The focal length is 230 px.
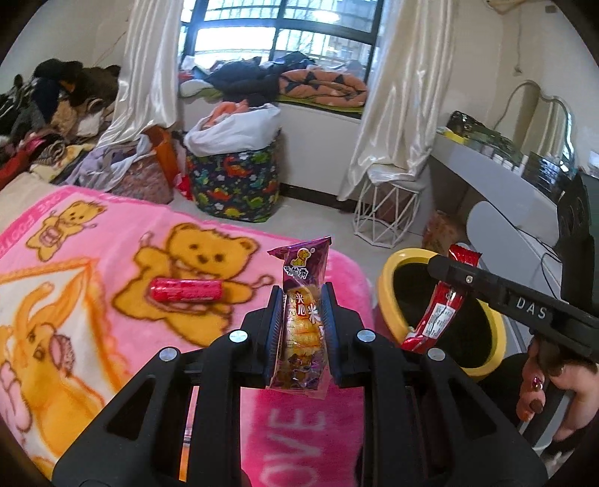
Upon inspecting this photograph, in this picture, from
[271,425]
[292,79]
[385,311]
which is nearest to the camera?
[271,425]

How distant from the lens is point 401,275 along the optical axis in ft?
1.273

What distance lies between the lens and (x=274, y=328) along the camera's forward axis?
85 millimetres

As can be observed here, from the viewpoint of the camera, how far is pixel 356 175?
1.251m

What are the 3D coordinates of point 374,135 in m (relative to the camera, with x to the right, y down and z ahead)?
(0.436, -0.589, 1.189)

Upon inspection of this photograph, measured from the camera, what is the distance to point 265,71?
1.152 meters

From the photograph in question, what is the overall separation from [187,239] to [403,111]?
3.934 feet

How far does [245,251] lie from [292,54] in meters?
1.632

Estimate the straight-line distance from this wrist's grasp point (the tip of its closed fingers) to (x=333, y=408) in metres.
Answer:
0.155

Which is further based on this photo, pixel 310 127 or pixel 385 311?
pixel 310 127

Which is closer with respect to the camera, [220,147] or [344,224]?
[220,147]

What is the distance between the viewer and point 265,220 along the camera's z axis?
52.34 inches

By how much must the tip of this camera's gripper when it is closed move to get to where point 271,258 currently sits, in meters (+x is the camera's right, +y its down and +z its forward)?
(-0.042, -0.004, 0.220)

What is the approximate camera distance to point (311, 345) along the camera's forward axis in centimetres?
9.6

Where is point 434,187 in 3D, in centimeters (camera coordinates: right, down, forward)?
(89.1, -33.4, 131.5)

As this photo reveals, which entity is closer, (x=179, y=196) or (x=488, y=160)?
(x=488, y=160)

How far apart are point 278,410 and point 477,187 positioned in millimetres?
961

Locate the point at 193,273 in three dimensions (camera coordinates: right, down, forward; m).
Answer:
(-0.147, 0.050, 0.296)

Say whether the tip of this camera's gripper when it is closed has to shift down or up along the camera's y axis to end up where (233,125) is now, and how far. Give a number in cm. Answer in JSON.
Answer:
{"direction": "up", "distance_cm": 54.9}

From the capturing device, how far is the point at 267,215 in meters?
1.325

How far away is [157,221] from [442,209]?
5.384ft

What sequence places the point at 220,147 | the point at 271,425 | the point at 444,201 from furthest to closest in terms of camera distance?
the point at 444,201, the point at 220,147, the point at 271,425

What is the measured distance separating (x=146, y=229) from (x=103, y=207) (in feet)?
0.677

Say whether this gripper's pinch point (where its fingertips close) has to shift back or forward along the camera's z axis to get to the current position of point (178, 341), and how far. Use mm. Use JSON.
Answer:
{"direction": "forward", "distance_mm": 80}

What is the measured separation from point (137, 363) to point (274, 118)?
1167 millimetres

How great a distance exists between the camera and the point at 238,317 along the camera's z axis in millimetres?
257

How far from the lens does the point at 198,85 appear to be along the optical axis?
123.1cm
